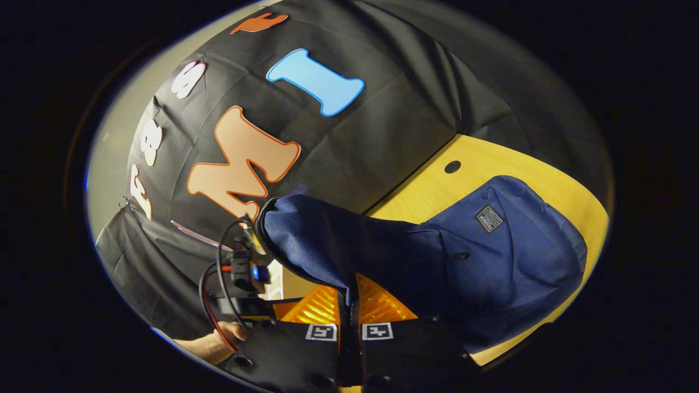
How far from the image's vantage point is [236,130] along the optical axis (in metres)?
0.444

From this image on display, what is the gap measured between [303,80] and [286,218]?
0.541 metres

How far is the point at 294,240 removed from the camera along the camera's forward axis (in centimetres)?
11.2

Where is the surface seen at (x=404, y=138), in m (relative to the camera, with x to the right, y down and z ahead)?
(0.181, -0.228, 0.510)

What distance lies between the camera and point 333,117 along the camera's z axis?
1.520ft

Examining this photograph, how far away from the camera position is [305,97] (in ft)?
1.439

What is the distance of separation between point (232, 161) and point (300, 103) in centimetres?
30.8

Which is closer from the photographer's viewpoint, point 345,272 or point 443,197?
point 345,272

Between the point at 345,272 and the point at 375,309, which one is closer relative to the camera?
the point at 375,309

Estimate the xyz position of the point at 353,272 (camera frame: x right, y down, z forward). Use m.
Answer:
(0.004, 0.064, 0.127)

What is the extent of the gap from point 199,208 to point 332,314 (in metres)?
0.749

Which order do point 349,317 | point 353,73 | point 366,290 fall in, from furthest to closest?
point 353,73
point 366,290
point 349,317

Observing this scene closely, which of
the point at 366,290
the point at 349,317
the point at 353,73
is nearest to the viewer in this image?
the point at 349,317

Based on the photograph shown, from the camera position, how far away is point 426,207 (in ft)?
1.529

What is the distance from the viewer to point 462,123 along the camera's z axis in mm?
495

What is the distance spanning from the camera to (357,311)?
0.269 ft

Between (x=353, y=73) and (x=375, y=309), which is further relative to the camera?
(x=353, y=73)

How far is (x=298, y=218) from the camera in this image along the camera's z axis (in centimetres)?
12.3

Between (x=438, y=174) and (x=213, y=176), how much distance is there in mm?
781

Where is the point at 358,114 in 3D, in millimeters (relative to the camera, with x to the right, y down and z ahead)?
(30, -295, 463)

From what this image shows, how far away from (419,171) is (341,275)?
586mm

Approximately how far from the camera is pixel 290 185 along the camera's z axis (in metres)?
0.543

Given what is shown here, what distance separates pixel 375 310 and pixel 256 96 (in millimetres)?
652
